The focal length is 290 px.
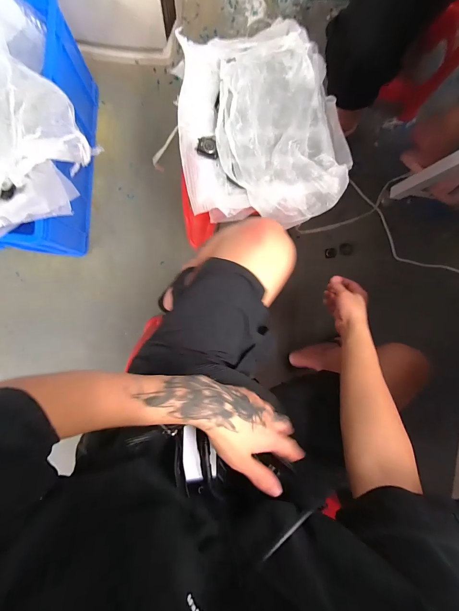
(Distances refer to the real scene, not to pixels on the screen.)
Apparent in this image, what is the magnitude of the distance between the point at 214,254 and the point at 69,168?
0.519 meters

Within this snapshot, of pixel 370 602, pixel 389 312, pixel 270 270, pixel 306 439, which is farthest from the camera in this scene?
pixel 389 312

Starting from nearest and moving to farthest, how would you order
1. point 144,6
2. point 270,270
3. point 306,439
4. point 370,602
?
point 370,602 < point 270,270 < point 306,439 < point 144,6

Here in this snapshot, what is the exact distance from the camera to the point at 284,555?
0.276m

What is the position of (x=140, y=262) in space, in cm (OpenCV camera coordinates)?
(-29.9, -14.4, 96.3)

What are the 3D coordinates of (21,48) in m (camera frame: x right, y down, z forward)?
(-0.481, -0.596, 0.666)

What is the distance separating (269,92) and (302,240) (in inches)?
21.01

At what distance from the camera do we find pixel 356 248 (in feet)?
3.369

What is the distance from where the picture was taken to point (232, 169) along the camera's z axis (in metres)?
0.531

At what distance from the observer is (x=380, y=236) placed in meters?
1.010

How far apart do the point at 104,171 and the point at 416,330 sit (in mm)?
1113

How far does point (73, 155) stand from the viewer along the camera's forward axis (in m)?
0.658

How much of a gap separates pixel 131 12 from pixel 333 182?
75.0 cm

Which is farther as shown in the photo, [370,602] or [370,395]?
[370,395]

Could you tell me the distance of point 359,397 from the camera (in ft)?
1.437

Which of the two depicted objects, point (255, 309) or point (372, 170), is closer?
point (255, 309)

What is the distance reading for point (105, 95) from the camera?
91.5 centimetres

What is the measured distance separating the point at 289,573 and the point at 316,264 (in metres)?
0.881

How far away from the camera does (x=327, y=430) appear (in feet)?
1.607

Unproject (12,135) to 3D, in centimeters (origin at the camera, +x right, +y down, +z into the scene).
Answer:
(-43.4, -34.2, 57.5)

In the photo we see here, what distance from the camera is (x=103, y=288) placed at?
0.948m

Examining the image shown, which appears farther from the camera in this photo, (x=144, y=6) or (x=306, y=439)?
(x=144, y=6)

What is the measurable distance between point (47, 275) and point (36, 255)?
0.212ft
